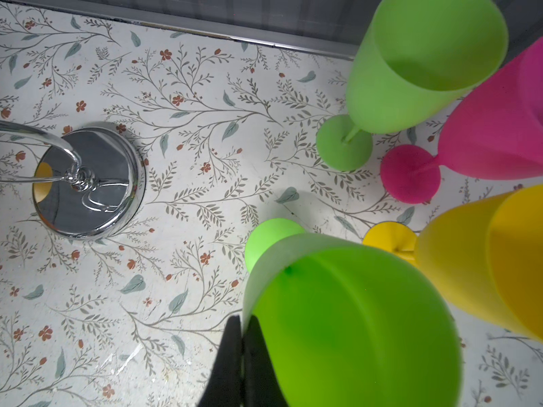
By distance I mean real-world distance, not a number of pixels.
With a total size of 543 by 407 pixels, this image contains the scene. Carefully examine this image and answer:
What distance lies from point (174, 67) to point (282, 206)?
0.253 metres

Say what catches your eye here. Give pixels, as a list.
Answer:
- yellow glass (493, 260)
- green wine glass (353, 324)

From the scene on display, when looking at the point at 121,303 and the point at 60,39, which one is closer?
the point at 121,303

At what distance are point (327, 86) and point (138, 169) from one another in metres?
0.285

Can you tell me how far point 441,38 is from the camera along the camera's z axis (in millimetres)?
195

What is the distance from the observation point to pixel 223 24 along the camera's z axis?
35.7cm

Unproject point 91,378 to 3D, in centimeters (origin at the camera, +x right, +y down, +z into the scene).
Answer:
(-21.7, 19.8, 25.3)

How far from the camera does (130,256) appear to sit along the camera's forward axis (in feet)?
0.914

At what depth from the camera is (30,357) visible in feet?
0.820

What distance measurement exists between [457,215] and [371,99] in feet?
0.318

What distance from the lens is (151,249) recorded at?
0.282 m

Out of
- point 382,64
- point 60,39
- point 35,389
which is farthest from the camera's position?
point 60,39

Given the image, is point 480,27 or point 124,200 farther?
point 124,200

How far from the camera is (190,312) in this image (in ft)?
0.900

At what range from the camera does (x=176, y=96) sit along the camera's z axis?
0.318 metres

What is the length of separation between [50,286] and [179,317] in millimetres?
176

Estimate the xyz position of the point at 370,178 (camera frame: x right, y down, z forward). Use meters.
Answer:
(0.127, -0.031, 0.319)

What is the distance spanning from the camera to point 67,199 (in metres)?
0.265
